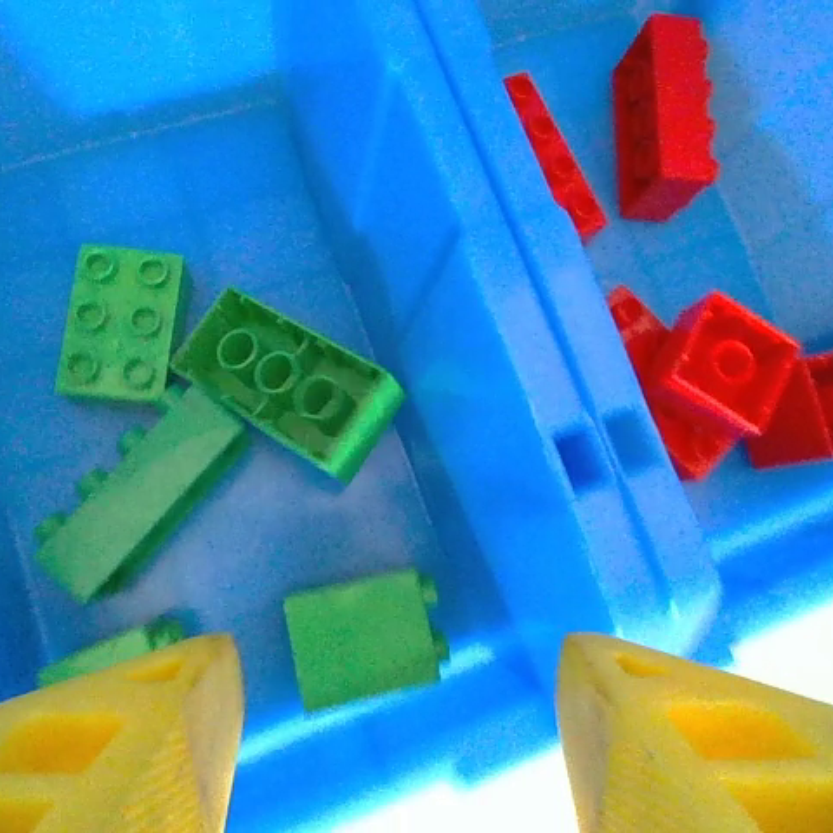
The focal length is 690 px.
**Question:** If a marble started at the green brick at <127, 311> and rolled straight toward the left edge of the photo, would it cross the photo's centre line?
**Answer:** no

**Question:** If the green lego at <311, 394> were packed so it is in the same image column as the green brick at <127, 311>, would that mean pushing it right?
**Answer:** no

